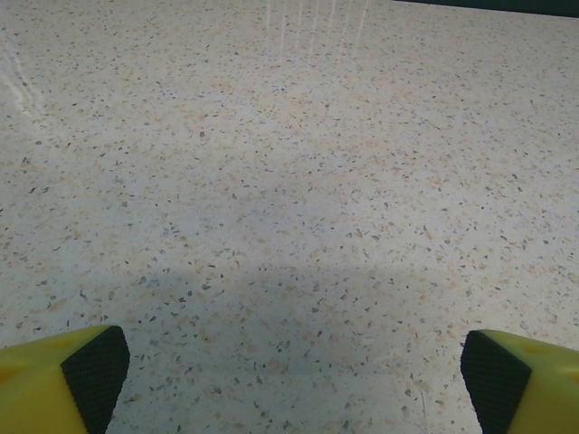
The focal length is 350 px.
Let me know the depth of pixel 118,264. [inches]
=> about 6.8 inches
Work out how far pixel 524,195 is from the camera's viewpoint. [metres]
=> about 0.227 metres
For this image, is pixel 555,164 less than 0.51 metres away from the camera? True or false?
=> true
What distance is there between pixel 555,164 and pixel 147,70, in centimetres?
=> about 31.1 centimetres
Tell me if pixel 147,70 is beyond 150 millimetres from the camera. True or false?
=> true
